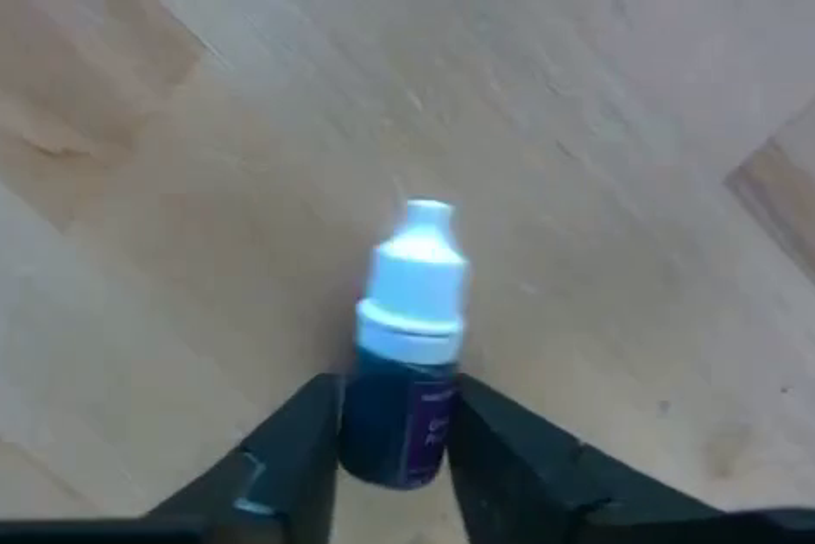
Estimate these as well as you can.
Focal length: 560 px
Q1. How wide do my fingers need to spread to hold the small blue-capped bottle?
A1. 0.6 inches

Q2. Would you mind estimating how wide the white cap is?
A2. 0.6 inches

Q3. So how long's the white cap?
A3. 1.1 inches

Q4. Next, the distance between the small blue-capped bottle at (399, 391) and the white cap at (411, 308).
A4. 0.5 inches

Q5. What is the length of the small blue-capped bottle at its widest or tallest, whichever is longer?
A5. 1.9 inches

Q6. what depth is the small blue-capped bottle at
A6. 3.6 inches

